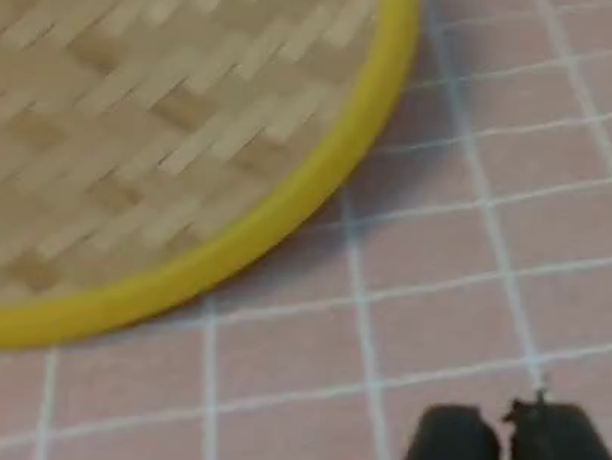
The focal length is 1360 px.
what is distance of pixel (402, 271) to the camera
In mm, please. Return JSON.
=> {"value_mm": 440}
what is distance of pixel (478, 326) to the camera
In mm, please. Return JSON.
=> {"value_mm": 415}
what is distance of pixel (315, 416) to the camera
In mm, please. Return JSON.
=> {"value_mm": 396}
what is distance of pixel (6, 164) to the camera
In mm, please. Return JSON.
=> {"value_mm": 494}
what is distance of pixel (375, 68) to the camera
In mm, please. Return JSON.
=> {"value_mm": 448}
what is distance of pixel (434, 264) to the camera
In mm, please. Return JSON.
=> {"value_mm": 440}
